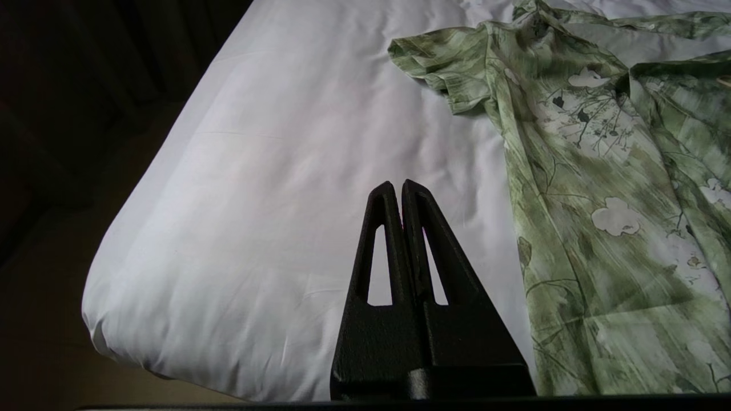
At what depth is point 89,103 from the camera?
107.8 cm

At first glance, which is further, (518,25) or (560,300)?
(518,25)

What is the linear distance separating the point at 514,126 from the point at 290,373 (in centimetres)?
32.8

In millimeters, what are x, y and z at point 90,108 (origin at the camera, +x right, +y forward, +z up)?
(-811, 1088, 304)

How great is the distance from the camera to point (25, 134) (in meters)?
0.848

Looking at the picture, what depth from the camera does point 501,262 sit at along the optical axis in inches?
12.91

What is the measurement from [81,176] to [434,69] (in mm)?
1112

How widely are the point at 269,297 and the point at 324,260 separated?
0.177 feet

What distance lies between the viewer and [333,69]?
478 millimetres

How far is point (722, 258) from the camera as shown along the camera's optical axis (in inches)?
12.40

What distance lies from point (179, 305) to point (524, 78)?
0.488m

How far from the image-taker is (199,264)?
0.298 m

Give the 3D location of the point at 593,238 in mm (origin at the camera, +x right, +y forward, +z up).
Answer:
(209, 333, -26)

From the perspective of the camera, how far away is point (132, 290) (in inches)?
11.52

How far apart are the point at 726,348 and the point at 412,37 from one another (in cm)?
47.6

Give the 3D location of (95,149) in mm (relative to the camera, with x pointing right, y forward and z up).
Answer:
(-829, 1131, 189)

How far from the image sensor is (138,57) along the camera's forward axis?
1278mm

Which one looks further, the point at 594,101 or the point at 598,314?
the point at 594,101

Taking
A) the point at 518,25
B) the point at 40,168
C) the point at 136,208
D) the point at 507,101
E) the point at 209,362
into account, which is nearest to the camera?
the point at 209,362

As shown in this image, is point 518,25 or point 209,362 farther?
point 518,25

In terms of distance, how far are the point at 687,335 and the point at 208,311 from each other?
0.374 m

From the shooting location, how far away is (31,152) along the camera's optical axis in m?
0.892

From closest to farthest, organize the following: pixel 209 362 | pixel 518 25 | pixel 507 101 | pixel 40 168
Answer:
pixel 209 362, pixel 507 101, pixel 518 25, pixel 40 168
